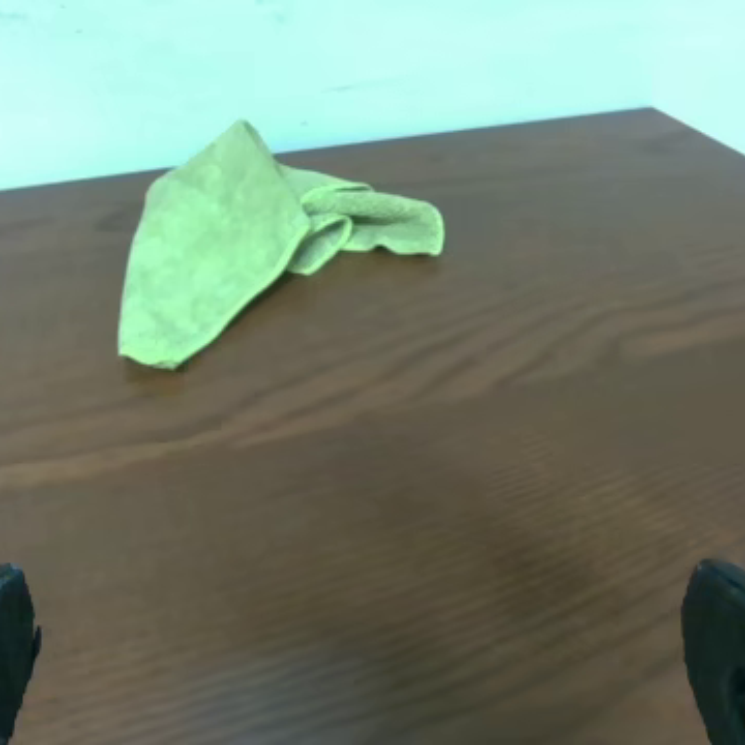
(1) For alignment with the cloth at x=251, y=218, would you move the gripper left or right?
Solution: Left.
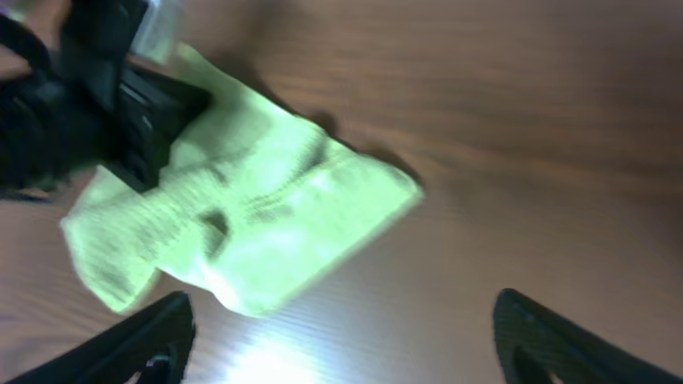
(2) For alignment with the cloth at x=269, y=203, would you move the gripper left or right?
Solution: Left.
